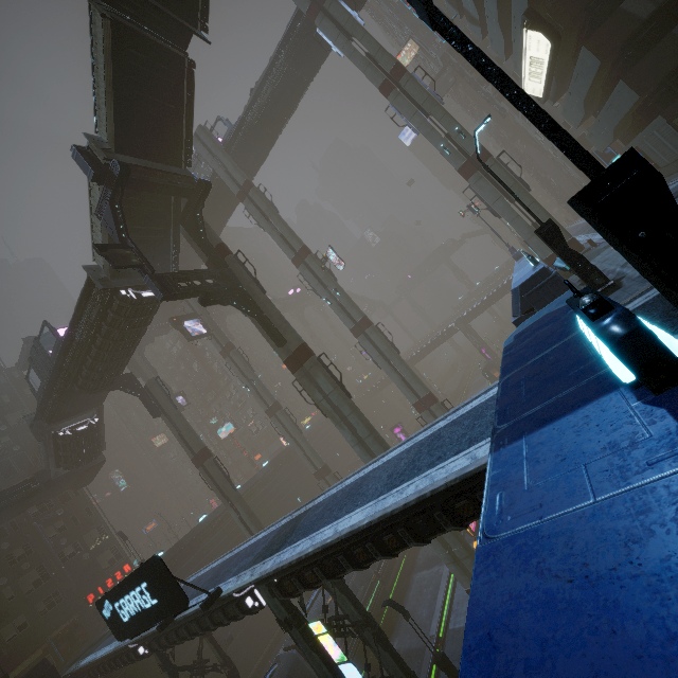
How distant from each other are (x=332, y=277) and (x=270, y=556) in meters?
24.0

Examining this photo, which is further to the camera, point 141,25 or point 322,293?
point 322,293

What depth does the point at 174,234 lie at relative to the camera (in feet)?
76.8

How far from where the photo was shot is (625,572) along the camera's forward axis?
108 cm

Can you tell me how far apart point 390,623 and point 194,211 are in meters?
33.9

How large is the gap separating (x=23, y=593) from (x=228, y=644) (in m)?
22.4

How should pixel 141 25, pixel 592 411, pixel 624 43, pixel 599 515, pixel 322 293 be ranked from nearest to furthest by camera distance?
pixel 599 515 → pixel 592 411 → pixel 141 25 → pixel 624 43 → pixel 322 293

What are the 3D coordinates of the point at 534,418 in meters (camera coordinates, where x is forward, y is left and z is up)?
(2.40, -1.38, -0.57)

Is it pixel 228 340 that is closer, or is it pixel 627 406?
pixel 627 406

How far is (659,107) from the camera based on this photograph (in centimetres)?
2127

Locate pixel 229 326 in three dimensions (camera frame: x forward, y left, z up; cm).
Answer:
(7606, 2460, 273)

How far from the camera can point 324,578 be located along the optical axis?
11.4m

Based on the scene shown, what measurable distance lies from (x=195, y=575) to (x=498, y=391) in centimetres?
2612

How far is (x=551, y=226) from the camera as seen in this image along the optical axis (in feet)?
35.9

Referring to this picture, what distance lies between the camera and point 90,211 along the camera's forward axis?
65.3 feet

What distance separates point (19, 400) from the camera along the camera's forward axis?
44.1m

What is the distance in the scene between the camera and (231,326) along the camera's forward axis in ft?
251

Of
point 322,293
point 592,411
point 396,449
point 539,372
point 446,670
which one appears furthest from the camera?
point 322,293

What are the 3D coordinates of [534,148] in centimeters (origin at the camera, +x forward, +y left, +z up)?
(5700, -3286, 3197)

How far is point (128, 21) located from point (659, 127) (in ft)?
97.5

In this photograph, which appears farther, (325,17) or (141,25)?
(325,17)

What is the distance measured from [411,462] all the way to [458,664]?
16.3 m

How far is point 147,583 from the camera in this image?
40.4ft
